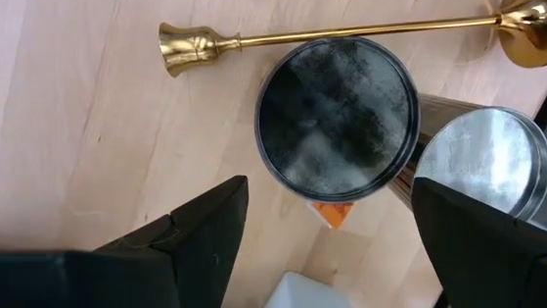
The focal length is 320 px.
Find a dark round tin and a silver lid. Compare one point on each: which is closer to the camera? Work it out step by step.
Dark round tin: at (337, 118), depth ≈ 14.9 cm
Silver lid: at (480, 163), depth ≈ 16.9 cm
Depths: 14.9 < 16.9
Closer: dark round tin
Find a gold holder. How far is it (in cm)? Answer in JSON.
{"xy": [364, 27], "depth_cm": 20.3}
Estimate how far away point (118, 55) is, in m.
0.207
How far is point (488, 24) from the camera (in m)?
0.206
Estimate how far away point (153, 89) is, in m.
0.216
